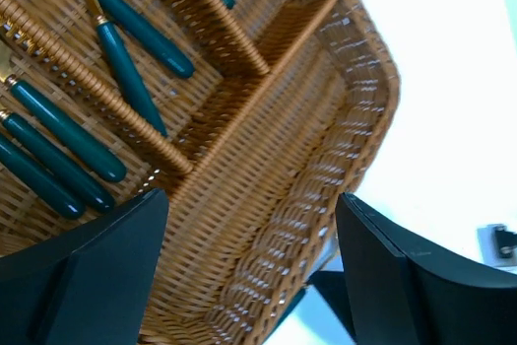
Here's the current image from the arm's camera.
Tell me the gap between the fingertips and the wicker tray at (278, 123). (in inches) Roughly is fine.
=> 8 inches
Given the gripper's current pointing direction, how far ahead of the fingertips is the teal utensil handle at (72, 135)? (in inches) Roughly is fine.
=> 3 inches
How far should the hand move laterally to line up with the teal utensil handle at (72, 135)? (in inches) Roughly is fine.
=> 4 inches to the left
